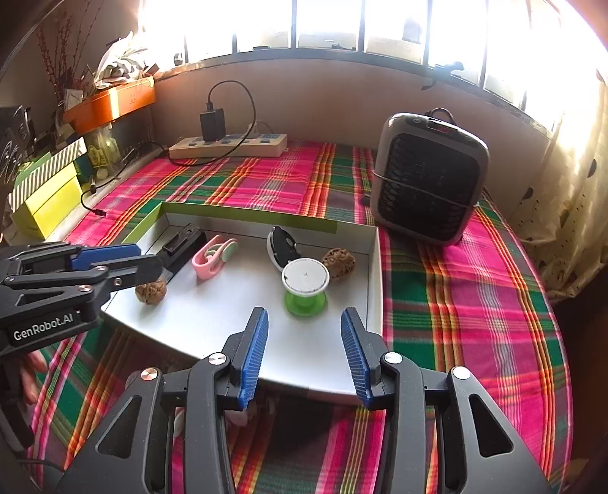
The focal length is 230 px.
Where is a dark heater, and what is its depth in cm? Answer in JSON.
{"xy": [431, 167], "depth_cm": 18.8}
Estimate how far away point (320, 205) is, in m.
0.293
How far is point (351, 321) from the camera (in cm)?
10.4
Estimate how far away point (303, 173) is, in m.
0.358
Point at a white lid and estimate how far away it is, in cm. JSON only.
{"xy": [304, 276], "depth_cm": 16.7}
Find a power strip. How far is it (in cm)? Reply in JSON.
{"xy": [269, 144], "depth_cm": 39.2}
